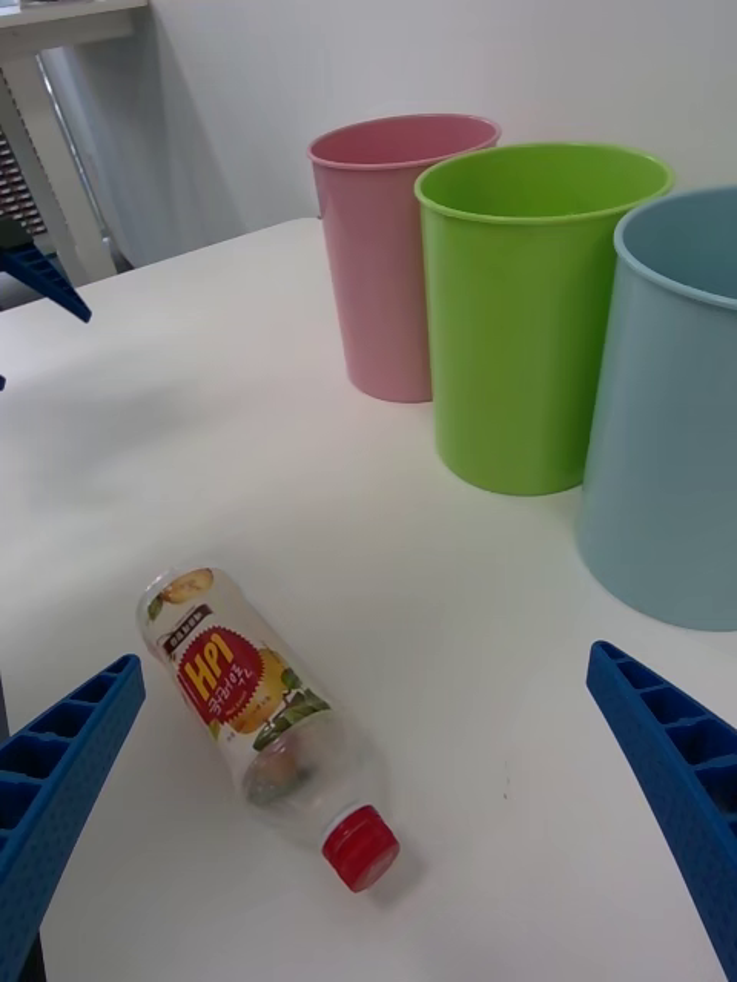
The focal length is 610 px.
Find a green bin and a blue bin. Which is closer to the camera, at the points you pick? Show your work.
Green bin: at (525, 312), depth ≈ 39.4 cm
Blue bin: at (677, 424), depth ≈ 30.7 cm
Compare the depths: 30.7 < 39.4
Closer: blue bin
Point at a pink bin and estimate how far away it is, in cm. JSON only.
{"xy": [386, 255], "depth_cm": 51.9}
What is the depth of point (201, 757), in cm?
36.1
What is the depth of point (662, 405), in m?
0.309
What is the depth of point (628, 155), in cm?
42.7
